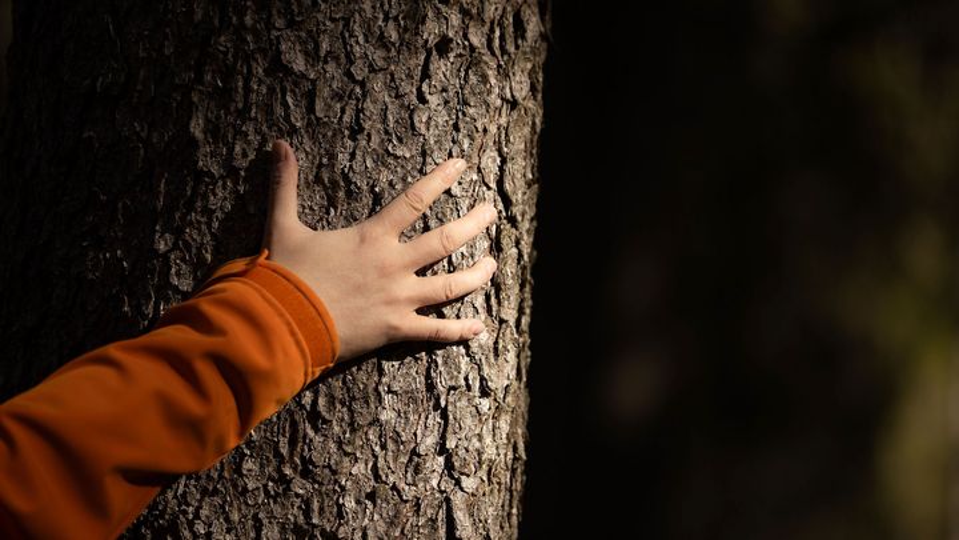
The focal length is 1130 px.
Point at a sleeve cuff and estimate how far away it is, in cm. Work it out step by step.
Position in the image: (293, 306)
Opposite edges: (244, 258), (338, 355)
Size in pixels = √((338 − 244)² + (355 − 258)²) = 135 px
Actual size ≈ 8.6 cm
Distance from the camera = focal length × actual size / size in pixels = 1130 × 8.6 / 135 = 72.0 cm
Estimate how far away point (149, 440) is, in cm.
69.1
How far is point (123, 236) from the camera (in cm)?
75.7
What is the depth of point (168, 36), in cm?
74.8
